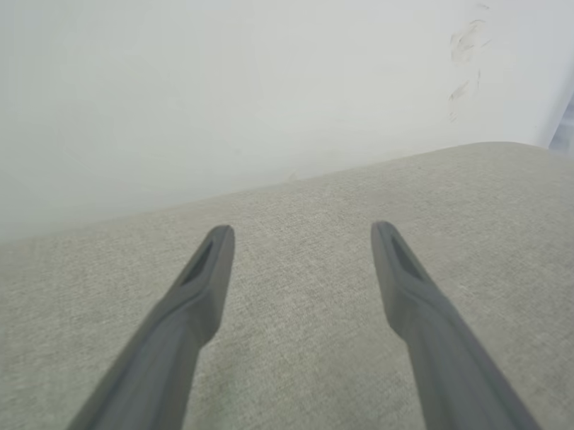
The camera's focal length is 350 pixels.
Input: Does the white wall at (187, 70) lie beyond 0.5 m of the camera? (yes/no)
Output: no
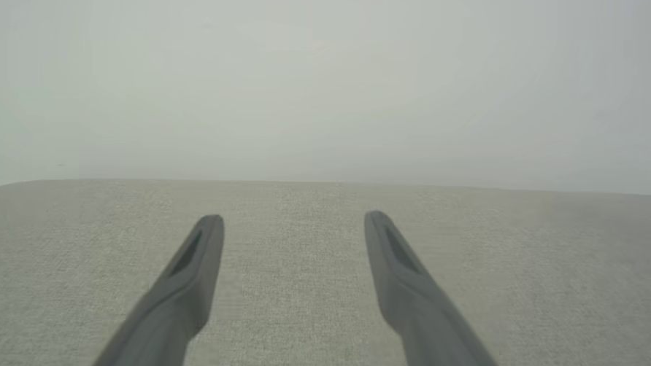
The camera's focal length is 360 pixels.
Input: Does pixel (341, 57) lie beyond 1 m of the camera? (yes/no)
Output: no
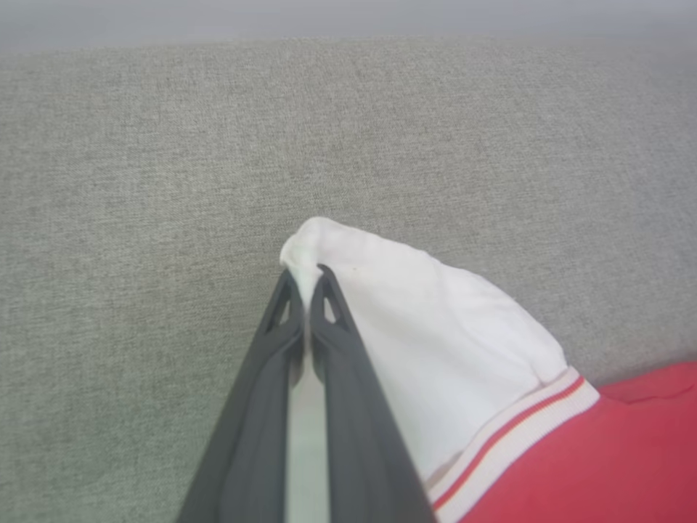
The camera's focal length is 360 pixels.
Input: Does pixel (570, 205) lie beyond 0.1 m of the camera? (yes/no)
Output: yes
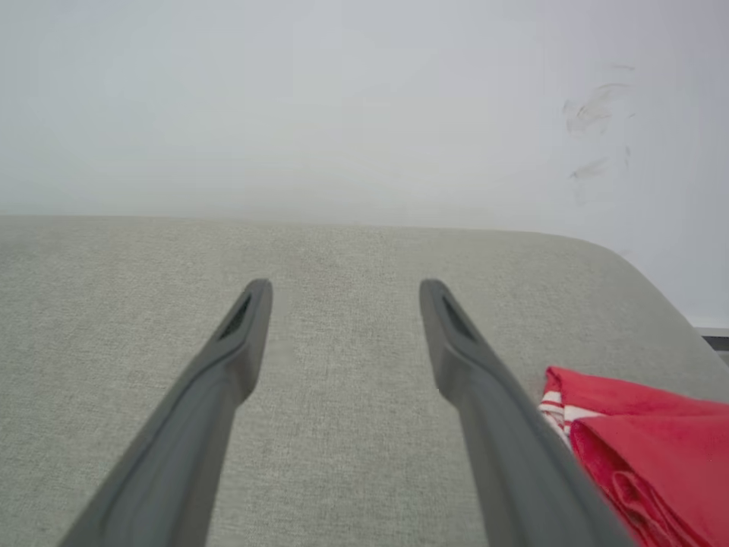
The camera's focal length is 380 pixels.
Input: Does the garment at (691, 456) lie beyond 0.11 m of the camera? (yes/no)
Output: yes
